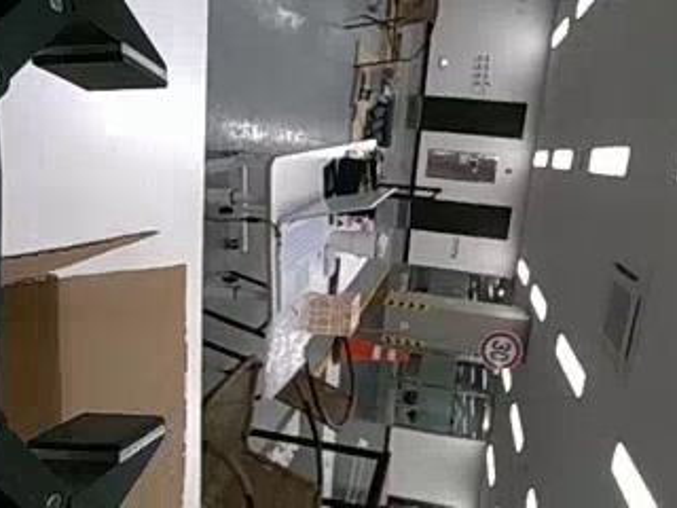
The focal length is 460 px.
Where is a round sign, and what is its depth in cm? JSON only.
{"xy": [500, 348], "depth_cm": 493.5}
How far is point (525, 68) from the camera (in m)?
9.643
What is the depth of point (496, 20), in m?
9.645
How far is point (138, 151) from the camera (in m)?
0.456
